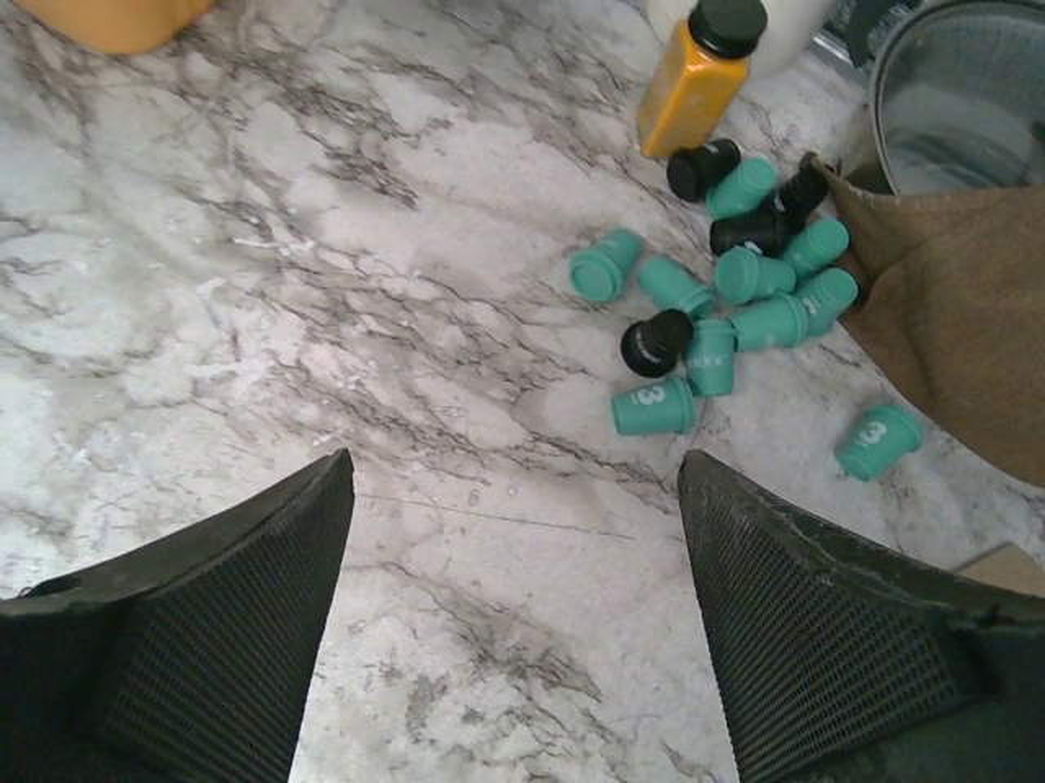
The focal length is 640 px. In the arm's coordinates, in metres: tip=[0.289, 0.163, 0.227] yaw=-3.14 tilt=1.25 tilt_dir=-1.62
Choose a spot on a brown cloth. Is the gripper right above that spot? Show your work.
Brown cloth: pixel (949, 265)
Where the gripper would land: (454, 567)
Offset right in the picture ≈ 0.258 m
Offset up in the picture ≈ 0.156 m
Picture right, in the arm's axes = (cos(yaw), sin(yaw)) = (cos(-3.14), sin(-3.14)) = (-1.000, -0.002)
Picture up, in the arm's axes = (-sin(yaw), cos(yaw)) = (0.002, -1.000)
Move = offset right × picture right + offset up × picture up = 0.258 × (-1.000, -0.002) + 0.156 × (0.002, -1.000) = (-0.258, -0.157) m
Target = tip + move = (0.289, 0.163) + (-0.258, -0.157) = (0.031, 0.006) m
Distance to move = √((-0.258)² + (-0.157)²) = 0.302 m
Lined up (within 0.02 m)? 0.302 ≥ 0.02, so no
